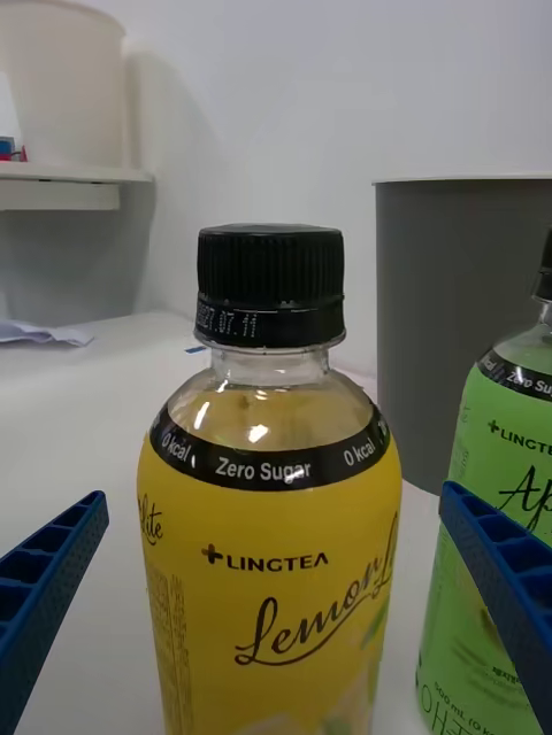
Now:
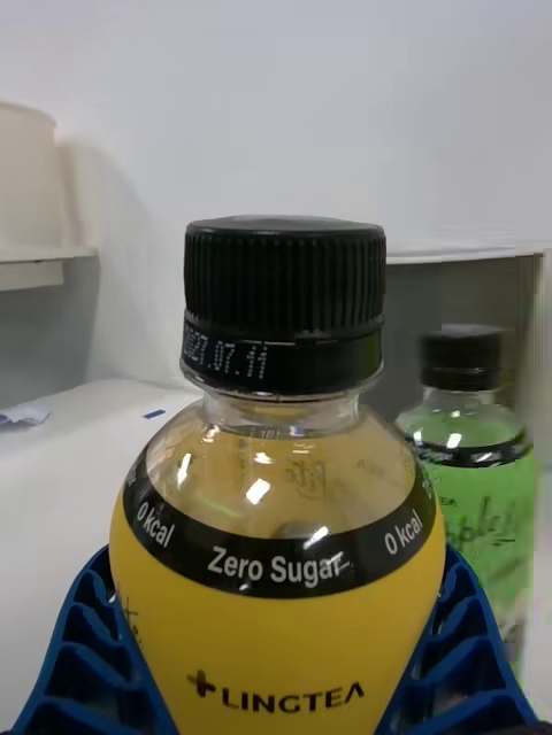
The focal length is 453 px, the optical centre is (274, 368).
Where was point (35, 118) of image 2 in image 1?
[103, 23]
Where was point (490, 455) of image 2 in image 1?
out of view
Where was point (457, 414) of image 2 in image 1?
out of view
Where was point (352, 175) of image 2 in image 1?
[446, 95]
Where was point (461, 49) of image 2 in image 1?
out of view
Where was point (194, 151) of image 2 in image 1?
[268, 65]
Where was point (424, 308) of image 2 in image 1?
[525, 239]
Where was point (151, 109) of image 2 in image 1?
[225, 15]
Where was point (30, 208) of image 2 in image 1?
[92, 123]
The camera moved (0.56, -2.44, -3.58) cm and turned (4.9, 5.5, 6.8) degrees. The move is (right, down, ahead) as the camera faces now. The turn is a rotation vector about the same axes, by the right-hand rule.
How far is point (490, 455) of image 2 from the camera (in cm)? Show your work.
Same point in image 1: out of view, so can't triangulate
Estimated depth ~ 16.2 cm
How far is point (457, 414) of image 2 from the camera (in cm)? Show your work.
Same point in image 1: out of view, so can't triangulate
Estimated depth ~ 17.1 cm
